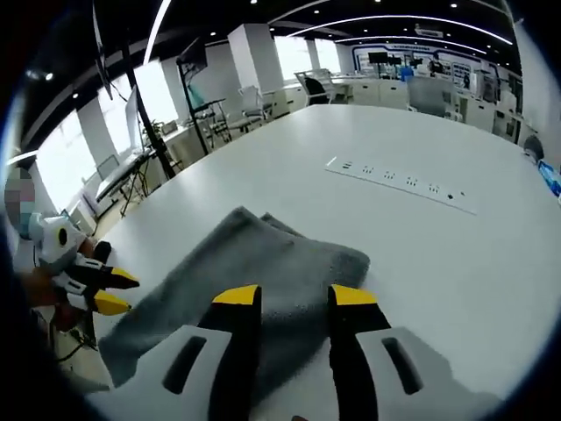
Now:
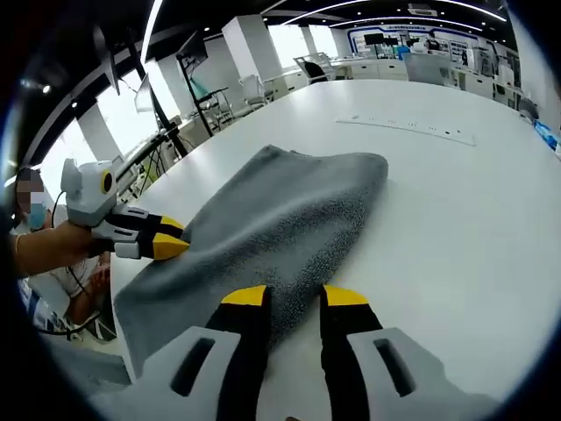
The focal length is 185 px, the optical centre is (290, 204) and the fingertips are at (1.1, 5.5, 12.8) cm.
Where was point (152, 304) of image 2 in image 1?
[129, 359]
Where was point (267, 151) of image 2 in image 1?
[239, 216]
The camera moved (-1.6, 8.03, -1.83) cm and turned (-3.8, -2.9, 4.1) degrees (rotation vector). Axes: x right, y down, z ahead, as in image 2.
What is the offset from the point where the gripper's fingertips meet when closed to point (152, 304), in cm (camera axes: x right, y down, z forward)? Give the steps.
Same point in image 1: (129, 359)
Lens distortion: too large to triangulate
Depth by eye ≈ 13.4 cm
Right of the camera ≈ -14.7 cm
Down from the camera ≈ 10.8 cm
Offset = (right, down, depth) − fingertips = (-14.7, 10.8, 13.4) − (1.1, 5.5, 12.8) = (-15.8, 5.3, 0.6) cm
Between the fingers? no
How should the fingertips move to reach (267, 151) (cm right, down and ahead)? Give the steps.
Same point in image 1: (239, 216)
Lens distortion: small
Without the rotation = (239, 216) rotated by (3.8, 2.9, -4.1) degrees = (250, 207)
Disparity in y = 207 − 151 = 56 px
Pixels from centre = 207 − 204 = 3 px
Depth = (focal length × move down − pixels from centre × move ahead) / disparity = (185 × 8.03 − 3 × (-1.83)) / 56 = (1485.55 − (-5.49)) / 56 = 1491.04 / 56 = 26.6 cm
Right of the camera ≈ -3.4 cm
Down from the camera ≈ -7.8 cm
Offset = (right, down, depth) − fingertips = (-3.4, -7.8, 26.6) − (1.1, 5.5, 12.8) = (-4.5, -13.3, 13.8) cm
Between the fingers? no
